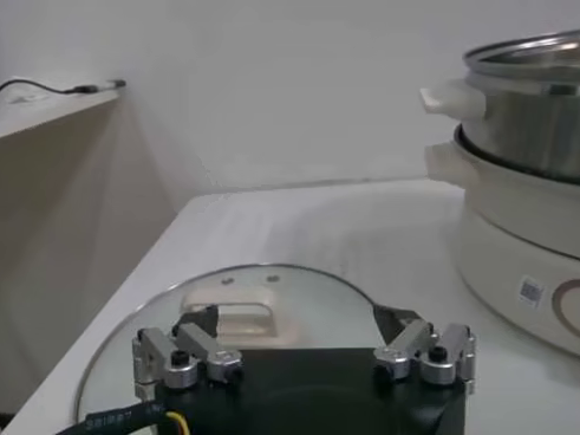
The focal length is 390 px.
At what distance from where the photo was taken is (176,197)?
0.747 m

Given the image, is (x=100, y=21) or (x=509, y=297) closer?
(x=509, y=297)

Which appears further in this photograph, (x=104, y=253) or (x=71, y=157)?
(x=104, y=253)

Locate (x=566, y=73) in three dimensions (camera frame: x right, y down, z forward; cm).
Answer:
(16.7, -8.7, 23.9)

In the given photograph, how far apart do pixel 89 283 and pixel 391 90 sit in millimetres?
738

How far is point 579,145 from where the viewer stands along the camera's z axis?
246 millimetres

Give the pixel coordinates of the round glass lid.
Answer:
(251, 284)

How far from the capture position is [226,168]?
0.715 m

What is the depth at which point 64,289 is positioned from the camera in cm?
85.9

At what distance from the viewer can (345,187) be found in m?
0.684

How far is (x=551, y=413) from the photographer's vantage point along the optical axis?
27.4 centimetres

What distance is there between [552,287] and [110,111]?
0.699 metres

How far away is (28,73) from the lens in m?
0.677

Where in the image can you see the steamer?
[556,130]

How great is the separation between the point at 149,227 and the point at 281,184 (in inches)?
11.31

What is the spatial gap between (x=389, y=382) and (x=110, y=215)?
74.5 cm

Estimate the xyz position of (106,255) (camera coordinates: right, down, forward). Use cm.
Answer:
(-39.2, 8.2, 81.3)

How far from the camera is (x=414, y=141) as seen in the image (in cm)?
66.4

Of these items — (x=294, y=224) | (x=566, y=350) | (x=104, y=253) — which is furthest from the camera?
(x=104, y=253)
